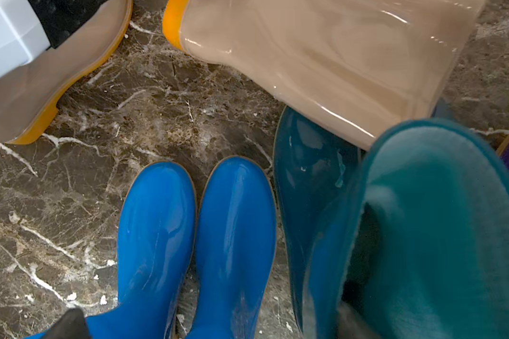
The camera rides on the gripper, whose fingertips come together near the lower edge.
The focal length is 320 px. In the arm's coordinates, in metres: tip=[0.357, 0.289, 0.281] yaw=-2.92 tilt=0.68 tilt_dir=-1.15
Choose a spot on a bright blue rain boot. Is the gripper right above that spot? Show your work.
Bright blue rain boot: pixel (235, 235)
Going straight down, the gripper lands at: (245, 246)
Offset right in the image ≈ -0.009 m
Offset up in the image ≈ 0.009 m
Image right, in the arm's axes = (cos(yaw), sin(yaw)) = (cos(-2.92), sin(-2.92)) = (-0.976, -0.220)
Image up, in the arm's axes = (-sin(yaw), cos(yaw)) = (0.220, -0.976)
Move = offset right * image right + offset up * image up = -0.009 * (-0.976, -0.220) + 0.009 * (0.220, -0.976) = (0.011, -0.007) m
New position = tip + move = (0.357, 0.289) + (0.011, -0.007) = (0.368, 0.282) m
Length of the move = sqrt(0.011^2 + (-0.007)^2) = 0.013 m
Lined up (within 0.02 m)? 0.013 < 0.02, so yes
